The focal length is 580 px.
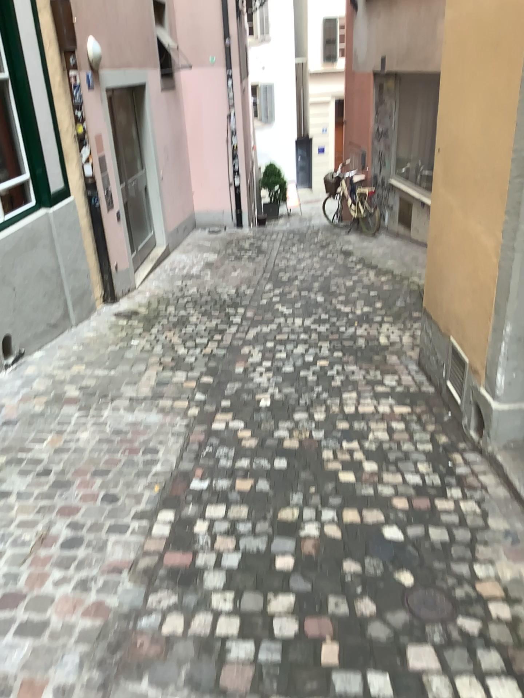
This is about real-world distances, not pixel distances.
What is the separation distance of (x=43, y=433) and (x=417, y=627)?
2179 mm

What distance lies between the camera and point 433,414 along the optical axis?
331cm

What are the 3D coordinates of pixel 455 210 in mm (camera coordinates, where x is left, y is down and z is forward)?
(-1062, -717, 3152)

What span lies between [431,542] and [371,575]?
32cm

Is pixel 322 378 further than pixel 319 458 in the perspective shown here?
Yes

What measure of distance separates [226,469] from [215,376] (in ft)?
3.76

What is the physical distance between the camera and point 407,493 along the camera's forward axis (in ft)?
8.60

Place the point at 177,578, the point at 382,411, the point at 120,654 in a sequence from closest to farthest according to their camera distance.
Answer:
the point at 120,654
the point at 177,578
the point at 382,411

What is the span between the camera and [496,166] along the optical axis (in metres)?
2.54

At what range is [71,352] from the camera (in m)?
4.31

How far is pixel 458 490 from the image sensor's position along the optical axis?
2645mm

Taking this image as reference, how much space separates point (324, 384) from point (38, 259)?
2.52 metres

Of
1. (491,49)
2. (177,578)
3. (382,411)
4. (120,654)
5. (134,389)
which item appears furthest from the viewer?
(134,389)

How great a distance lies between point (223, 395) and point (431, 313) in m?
1.47

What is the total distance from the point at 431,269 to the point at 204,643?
8.67 ft

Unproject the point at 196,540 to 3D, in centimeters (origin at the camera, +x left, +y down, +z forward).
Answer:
(26, 80, 233)

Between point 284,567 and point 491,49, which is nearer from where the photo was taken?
point 284,567

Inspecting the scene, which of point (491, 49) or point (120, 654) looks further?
point (491, 49)

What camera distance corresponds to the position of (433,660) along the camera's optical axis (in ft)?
5.93

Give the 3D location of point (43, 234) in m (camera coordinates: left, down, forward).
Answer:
(1.75, -0.86, 4.67)

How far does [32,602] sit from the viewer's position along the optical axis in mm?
2014

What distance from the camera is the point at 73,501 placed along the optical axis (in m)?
2.57

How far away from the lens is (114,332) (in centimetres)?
475
